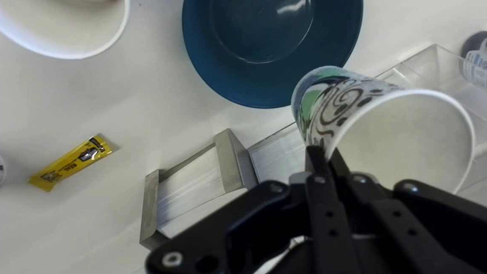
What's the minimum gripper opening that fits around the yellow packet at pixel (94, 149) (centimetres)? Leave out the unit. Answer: 2.6
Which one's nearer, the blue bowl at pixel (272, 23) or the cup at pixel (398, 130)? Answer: cup
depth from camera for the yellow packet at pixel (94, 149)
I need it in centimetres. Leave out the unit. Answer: 39.1
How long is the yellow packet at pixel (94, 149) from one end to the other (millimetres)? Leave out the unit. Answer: 109
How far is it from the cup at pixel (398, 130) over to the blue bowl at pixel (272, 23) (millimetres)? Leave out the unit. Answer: 216
